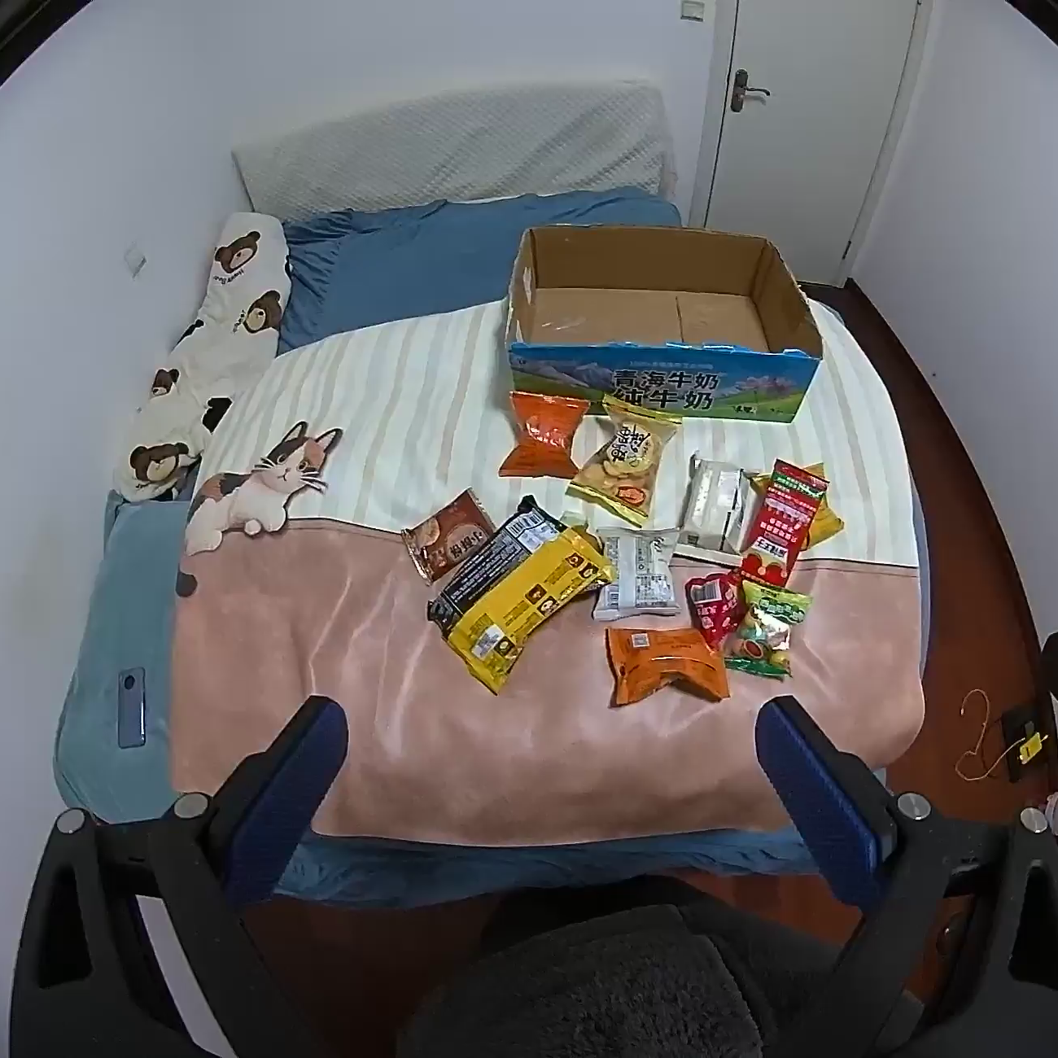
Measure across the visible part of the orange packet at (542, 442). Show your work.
True size ≈ 8.4 cm
Opposite edges: (538, 475), (550, 395)
Apparent size = sqrt((550 - 538)^2 + (475 - 395)^2) = 81 px
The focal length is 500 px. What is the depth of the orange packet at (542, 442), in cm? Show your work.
Distance = focal length * true size / apparent size = 500 * 8.4 / 81 = 51.9 cm
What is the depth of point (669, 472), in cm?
49.5
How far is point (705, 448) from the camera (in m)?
0.50
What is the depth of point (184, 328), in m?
1.01
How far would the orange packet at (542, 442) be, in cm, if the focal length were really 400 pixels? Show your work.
Distance = focal length * true size / apparent size = 400 * 8.4 / 81 = 41.5 cm
